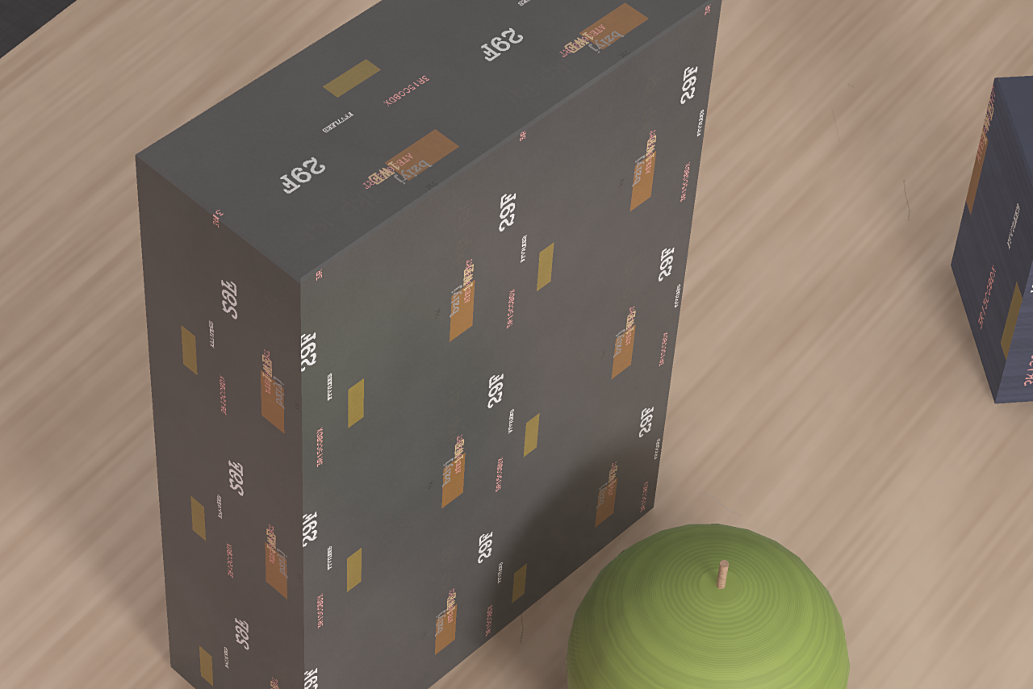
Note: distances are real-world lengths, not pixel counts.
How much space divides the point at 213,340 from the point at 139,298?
24.7 centimetres

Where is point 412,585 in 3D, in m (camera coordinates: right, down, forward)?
(-0.030, 0.069, 0.827)

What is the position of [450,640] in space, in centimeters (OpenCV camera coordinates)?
(-2.0, 8.9, 86.8)

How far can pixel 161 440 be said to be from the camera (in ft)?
2.603

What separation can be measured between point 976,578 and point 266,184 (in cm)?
31.5

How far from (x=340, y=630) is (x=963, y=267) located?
0.961 feet

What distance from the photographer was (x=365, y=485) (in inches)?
30.33

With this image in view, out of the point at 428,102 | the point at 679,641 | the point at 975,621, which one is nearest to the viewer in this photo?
the point at 428,102

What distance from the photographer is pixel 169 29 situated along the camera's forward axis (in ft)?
3.509

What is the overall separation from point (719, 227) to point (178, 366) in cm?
30.4

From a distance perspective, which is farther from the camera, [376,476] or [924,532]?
[924,532]

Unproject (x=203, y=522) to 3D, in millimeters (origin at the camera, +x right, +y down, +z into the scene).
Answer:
(-87, 50, 802)

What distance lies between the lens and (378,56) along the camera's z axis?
2.433 ft

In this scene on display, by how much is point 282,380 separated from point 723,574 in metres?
0.155

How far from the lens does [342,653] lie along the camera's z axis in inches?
32.19

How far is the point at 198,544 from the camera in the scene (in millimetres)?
813

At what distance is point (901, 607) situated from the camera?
0.906 m

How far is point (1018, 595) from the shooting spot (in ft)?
2.990

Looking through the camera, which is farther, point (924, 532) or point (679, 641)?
point (924, 532)

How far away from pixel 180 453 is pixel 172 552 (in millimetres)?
51

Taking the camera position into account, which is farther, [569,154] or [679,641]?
[679,641]

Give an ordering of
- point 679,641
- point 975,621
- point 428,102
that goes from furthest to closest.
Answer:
point 975,621 > point 679,641 > point 428,102

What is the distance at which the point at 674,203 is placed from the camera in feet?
2.670
